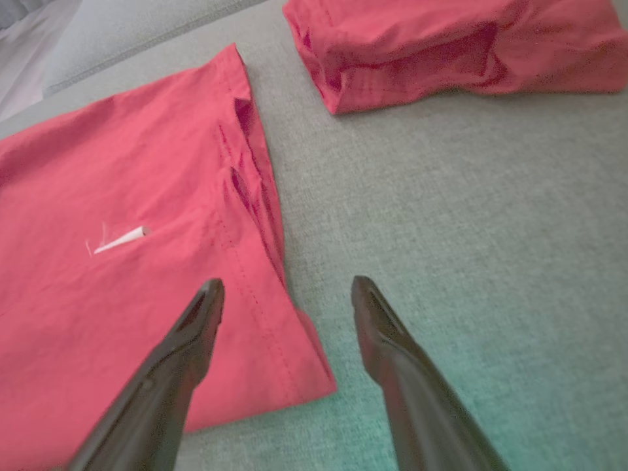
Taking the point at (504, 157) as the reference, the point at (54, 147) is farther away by 5.4 centimetres.
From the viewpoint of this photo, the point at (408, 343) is 7.7 centimetres away.
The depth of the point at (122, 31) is 47.3 centimetres.
